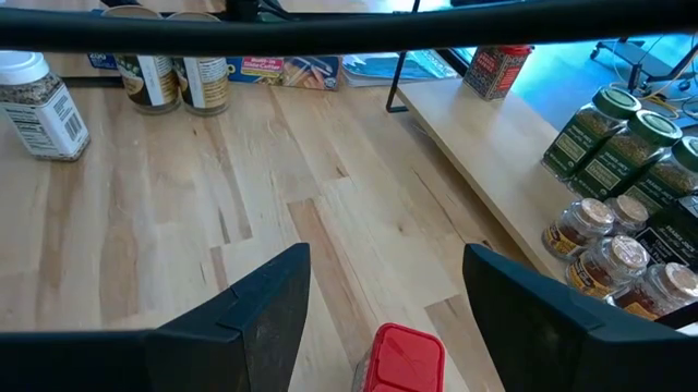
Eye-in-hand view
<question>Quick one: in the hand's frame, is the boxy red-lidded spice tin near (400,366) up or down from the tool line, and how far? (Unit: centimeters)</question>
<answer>The gripper should go 12.1 cm down.</answer>
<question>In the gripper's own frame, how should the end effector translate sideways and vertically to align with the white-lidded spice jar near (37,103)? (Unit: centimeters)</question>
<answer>Shift 30.5 cm left and 2.4 cm up.</answer>
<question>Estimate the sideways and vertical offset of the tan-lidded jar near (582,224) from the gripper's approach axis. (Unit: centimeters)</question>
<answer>The gripper should go 19.6 cm right and 7.9 cm down.</answer>
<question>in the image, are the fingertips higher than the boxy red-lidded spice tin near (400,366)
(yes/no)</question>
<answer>Yes.</answer>
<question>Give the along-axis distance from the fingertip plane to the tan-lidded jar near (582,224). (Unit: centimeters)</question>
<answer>Estimated 19.5 cm.</answer>
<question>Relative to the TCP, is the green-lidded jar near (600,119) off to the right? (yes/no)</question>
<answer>yes</answer>
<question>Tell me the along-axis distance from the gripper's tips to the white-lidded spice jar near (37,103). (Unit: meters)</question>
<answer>Roughly 0.235 m.</answer>
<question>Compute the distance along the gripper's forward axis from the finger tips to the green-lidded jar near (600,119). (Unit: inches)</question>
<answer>About 11.4 in.</answer>
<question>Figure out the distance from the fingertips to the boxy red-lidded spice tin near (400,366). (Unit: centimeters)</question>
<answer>About 14.3 cm.</answer>
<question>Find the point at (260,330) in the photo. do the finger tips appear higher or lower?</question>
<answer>The finger tips are higher in the photo.</answer>
